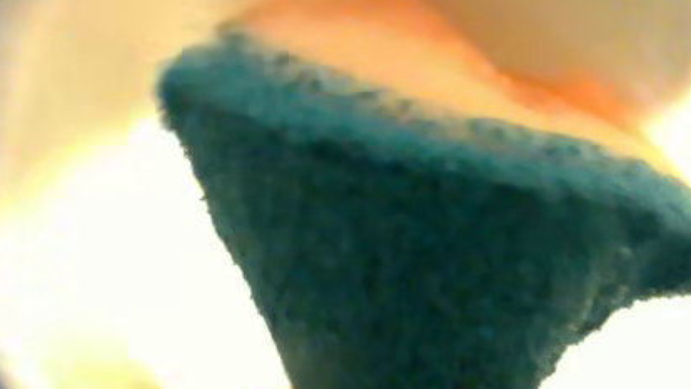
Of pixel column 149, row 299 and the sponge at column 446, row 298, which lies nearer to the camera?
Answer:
The sponge at column 446, row 298.
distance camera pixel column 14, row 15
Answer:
0.070 m.
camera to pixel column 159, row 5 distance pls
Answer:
0.069 m.
